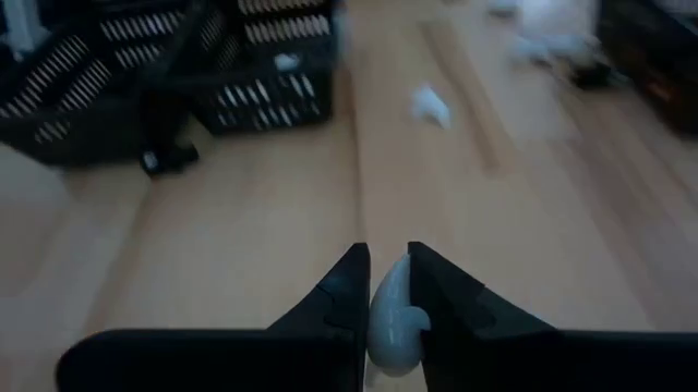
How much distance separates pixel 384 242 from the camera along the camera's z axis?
0.600ft

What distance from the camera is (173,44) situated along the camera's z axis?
23.6 cm

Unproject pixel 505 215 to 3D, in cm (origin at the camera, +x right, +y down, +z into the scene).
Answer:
(8.1, 0.9, 18.6)

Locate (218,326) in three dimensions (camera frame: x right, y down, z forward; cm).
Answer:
(-6.1, 5.9, 16.3)

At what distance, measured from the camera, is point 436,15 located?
34.6 centimetres

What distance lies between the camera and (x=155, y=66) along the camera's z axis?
0.22 m

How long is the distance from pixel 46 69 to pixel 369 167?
9.93 inches

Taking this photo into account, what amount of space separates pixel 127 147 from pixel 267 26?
0.16 meters

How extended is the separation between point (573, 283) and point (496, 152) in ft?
0.29

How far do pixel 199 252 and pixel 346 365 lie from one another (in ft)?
0.53

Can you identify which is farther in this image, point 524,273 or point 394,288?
point 524,273

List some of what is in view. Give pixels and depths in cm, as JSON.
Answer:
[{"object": "white ghost", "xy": [389, 317], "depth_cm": 9.1}]

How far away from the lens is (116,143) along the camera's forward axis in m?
0.23

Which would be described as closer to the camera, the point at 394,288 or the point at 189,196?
the point at 394,288

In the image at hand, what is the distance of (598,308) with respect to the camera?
0.15 m

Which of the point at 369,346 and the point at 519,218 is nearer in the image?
the point at 369,346

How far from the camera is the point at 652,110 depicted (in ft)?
0.72

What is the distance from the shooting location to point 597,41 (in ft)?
0.86
